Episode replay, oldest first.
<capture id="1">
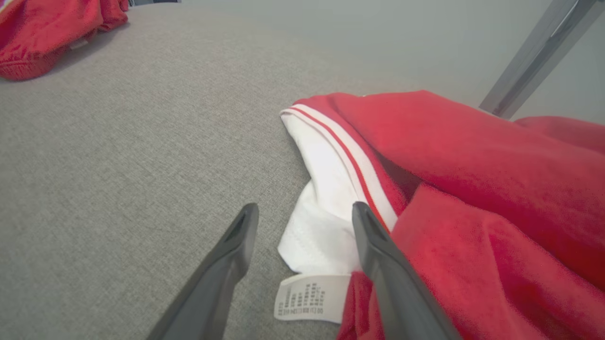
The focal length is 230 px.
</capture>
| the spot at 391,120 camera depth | 14.8 cm |
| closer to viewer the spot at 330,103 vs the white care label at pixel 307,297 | the white care label at pixel 307,297 |
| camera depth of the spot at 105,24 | 28.3 cm |
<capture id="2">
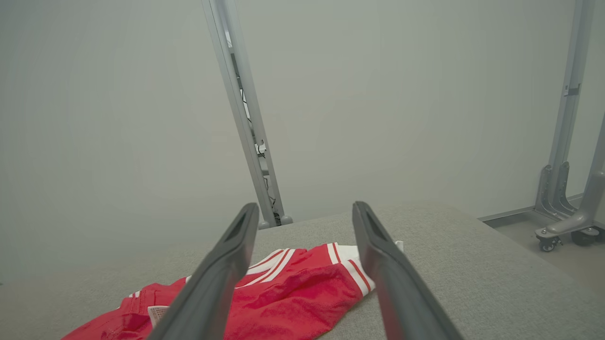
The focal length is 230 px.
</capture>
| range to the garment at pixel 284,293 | 25.2 cm |
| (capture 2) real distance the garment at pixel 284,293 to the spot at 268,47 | 59.1 cm |
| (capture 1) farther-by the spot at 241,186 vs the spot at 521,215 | 7.1 cm |
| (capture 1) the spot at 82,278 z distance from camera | 11.8 cm |
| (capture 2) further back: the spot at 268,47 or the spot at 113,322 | the spot at 268,47 |
